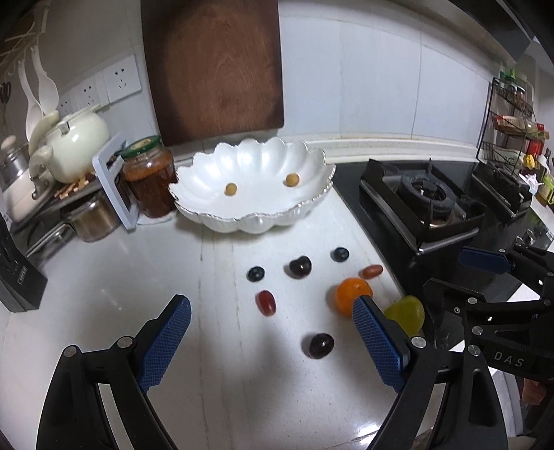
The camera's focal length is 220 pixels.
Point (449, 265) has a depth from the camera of 26.3 centimeters.
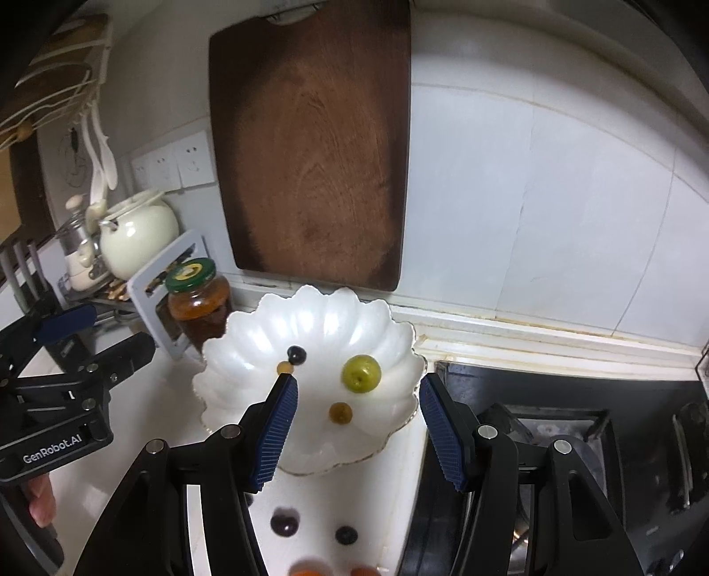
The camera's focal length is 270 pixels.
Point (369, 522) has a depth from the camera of 21.6 centimeters.
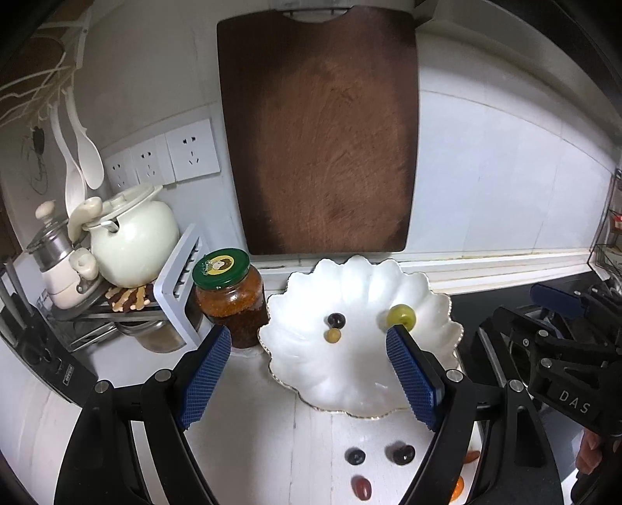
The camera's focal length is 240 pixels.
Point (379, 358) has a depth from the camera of 32.3 centimeters.
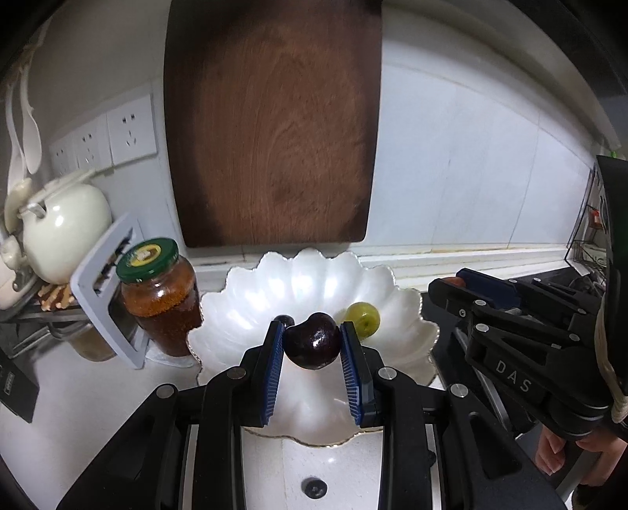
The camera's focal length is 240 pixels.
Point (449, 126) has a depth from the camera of 28.1 centimeters.
